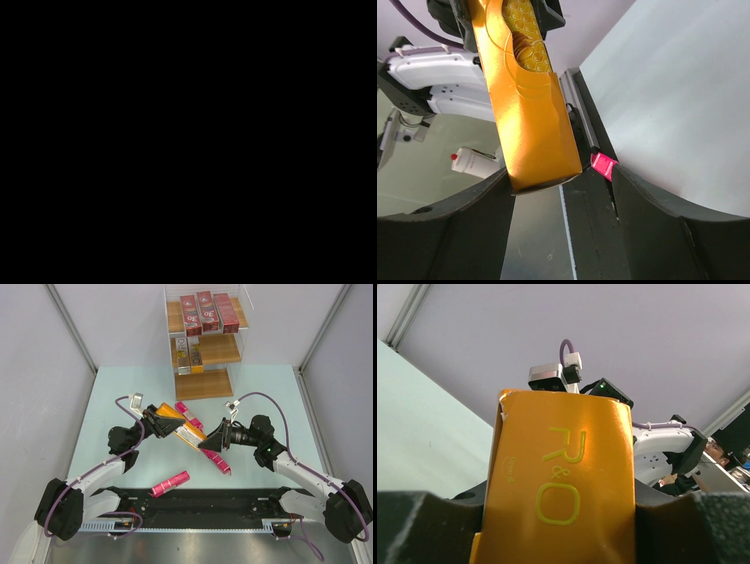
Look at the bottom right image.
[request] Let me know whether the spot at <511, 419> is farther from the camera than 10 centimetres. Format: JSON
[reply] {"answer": false}
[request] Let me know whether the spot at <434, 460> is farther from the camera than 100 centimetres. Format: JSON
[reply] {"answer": false}
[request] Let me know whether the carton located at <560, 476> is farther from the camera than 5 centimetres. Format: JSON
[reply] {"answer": true}
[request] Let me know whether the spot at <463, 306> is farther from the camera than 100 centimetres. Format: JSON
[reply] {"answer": false}
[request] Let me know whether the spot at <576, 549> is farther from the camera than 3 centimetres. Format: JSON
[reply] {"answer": true}
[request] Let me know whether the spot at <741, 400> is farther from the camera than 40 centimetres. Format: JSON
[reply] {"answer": true}
